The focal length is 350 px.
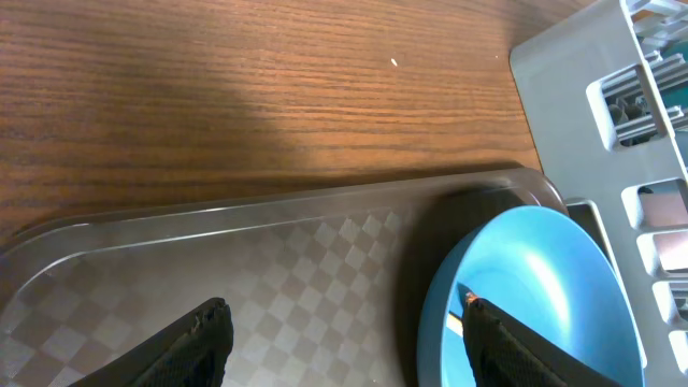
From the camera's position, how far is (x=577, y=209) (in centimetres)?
32.1

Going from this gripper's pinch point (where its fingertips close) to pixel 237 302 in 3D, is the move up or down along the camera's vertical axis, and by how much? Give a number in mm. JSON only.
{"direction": "down", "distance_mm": 25}

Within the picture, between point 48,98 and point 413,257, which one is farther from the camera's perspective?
point 413,257

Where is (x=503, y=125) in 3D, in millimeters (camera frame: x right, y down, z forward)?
(151, -66, 334)

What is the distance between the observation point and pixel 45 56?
6.87 inches

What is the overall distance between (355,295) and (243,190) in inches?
3.71

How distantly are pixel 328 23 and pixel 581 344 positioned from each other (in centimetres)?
32.6

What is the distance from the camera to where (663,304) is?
0.28 metres

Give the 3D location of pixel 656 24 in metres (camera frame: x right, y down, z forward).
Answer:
(0.325, -0.179, 0.364)

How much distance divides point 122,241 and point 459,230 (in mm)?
224

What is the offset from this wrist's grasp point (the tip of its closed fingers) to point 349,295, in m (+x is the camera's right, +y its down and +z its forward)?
(0.003, 0.030, 0.123)

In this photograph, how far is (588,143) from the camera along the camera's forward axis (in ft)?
1.01

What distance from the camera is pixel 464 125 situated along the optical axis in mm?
309

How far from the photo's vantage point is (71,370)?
15.0 cm

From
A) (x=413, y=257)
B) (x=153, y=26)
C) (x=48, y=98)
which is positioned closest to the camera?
(x=48, y=98)

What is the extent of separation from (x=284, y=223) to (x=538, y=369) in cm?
16.4

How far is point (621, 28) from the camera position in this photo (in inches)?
10.88

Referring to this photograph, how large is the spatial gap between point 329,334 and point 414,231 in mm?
94

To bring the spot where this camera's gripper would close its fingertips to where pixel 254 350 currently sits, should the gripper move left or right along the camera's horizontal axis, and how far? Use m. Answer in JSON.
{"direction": "left", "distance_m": 0.049}

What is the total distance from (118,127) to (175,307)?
0.325 feet

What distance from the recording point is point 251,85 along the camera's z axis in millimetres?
223

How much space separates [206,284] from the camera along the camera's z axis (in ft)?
0.60

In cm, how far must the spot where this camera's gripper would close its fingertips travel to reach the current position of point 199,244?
11.9

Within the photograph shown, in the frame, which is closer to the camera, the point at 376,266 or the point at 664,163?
the point at 376,266

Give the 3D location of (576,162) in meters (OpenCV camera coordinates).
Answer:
(0.211, -0.028, 0.318)

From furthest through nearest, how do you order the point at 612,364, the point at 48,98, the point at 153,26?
the point at 612,364
the point at 153,26
the point at 48,98

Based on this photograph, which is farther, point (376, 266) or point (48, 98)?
point (376, 266)
